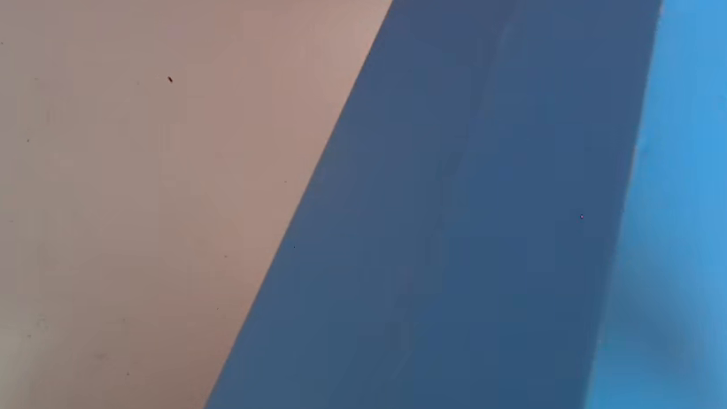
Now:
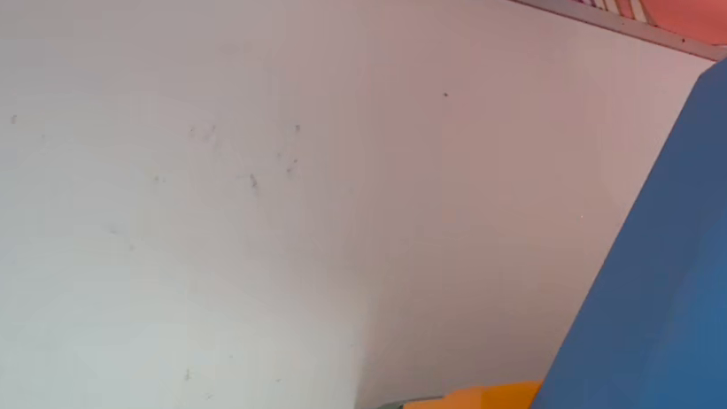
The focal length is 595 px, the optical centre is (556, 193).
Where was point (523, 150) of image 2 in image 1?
[290, 158]
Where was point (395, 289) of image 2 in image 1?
[61, 370]
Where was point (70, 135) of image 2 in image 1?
out of view
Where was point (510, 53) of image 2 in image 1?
[279, 26]
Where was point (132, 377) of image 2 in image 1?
out of view
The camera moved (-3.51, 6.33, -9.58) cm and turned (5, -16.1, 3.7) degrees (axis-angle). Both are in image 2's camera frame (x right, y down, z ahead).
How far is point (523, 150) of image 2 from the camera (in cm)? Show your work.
Same point in image 1: (290, 158)
Lens distortion: small
Without the rotation = (290, 158) rotated by (-5, 16.1, -3.7) degrees = (473, 222)
Shift in y = 222 - 150 = 72 px
Pixels from centre = 222 - 193 = 29 px
Depth = (focal length * move down - pixels from centre * move ahead) / shift = (595 * 6.33 - 29 * (-9.58)) / 72 = (3766.35 - (-277.82)) / 72 = 4044.17 / 72 = 56.2 cm
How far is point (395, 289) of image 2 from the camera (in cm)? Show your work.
Same point in image 1: (61, 370)
Lens distortion: small, but non-square pixels can throw off triangulation
Estimated depth ≈ 46.6 cm
